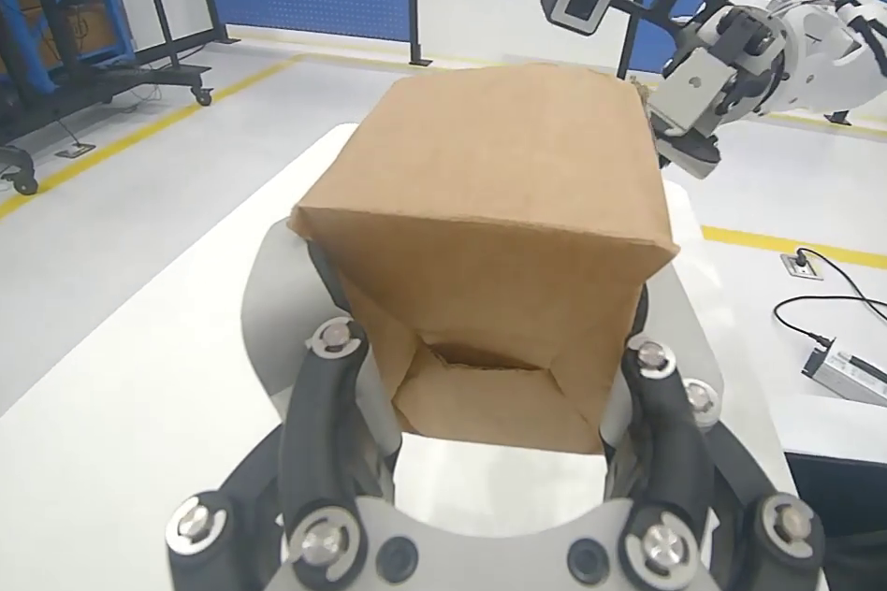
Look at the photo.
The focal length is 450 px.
**Give an estimate of the overall length of the carton located at [496, 194].**
around 109 mm

**the carton located at [496, 194] how wide**
around 78 mm

**How far does the carton located at [496, 194] lie from the point of view of this shot?**
around 93 mm

